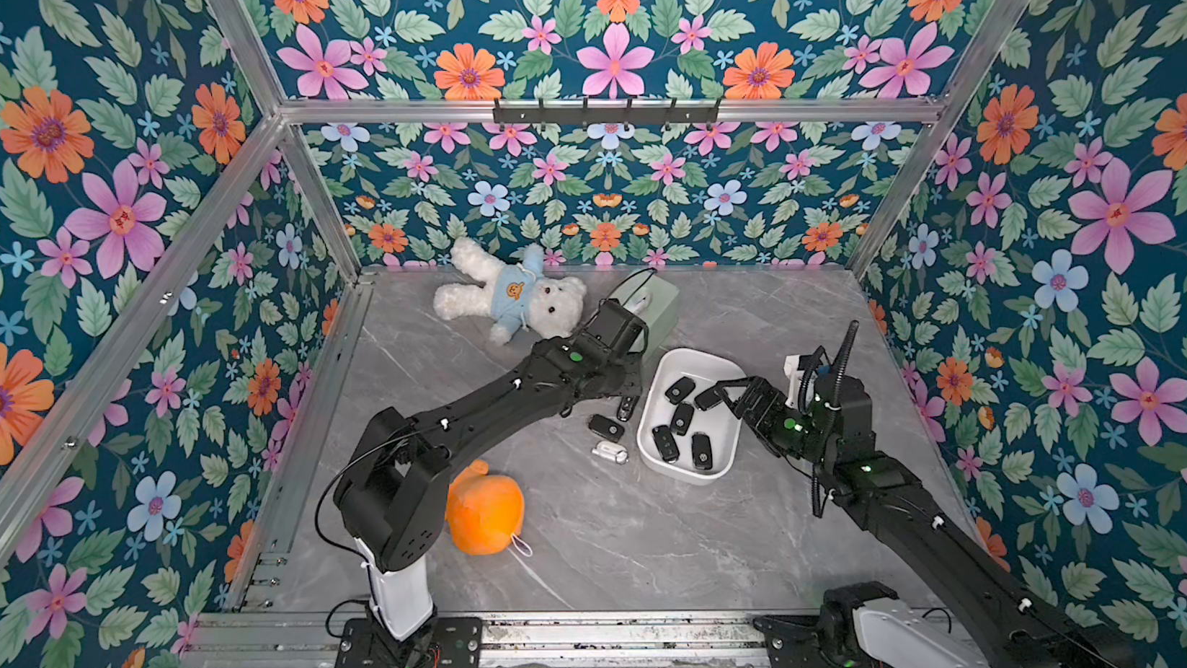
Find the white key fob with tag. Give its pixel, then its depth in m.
(606, 449), 0.937 m
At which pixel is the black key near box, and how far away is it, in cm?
(667, 439), 94.1 cm
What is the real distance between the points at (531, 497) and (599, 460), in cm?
13.4
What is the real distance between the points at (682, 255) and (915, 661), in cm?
85.9
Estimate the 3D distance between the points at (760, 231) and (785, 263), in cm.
12.8
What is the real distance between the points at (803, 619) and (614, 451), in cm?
36.9
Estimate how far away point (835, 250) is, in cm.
123.4
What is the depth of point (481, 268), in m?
1.105
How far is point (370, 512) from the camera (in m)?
0.481
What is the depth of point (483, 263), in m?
1.106
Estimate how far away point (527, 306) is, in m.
1.065
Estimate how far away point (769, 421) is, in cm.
73.9
